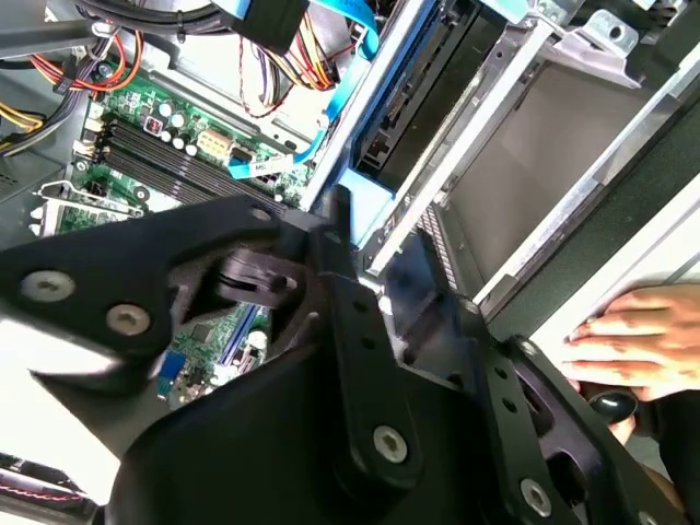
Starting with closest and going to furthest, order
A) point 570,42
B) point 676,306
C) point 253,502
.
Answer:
point 253,502 → point 570,42 → point 676,306

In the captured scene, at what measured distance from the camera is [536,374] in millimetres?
110

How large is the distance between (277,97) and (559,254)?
205mm

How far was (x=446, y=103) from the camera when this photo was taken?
0.150 m

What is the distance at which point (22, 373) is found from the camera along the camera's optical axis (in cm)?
6.1

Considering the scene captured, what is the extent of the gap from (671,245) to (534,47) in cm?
29.3

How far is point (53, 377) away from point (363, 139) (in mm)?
126

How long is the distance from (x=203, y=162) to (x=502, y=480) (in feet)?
0.931

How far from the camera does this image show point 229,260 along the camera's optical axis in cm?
10.0

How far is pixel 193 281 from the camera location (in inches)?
3.61

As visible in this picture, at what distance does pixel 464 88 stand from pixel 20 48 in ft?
0.664

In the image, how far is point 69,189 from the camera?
30.5 centimetres

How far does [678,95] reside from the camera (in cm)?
13.2

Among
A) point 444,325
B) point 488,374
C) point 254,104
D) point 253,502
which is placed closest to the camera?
point 253,502

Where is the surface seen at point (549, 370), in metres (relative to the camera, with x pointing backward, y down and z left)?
(-0.112, 0.029, -0.052)

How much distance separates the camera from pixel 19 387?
0.204ft

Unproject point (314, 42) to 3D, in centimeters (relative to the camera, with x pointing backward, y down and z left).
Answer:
(-21.8, -11.1, 1.7)

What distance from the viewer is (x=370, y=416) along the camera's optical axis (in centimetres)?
6.7

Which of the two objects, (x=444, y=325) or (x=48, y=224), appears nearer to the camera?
(x=444, y=325)

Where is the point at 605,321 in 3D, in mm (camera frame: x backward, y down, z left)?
(-368, 52, -220)

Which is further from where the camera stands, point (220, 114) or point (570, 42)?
point (220, 114)

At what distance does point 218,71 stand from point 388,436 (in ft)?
0.929

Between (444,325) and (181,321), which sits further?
(444,325)
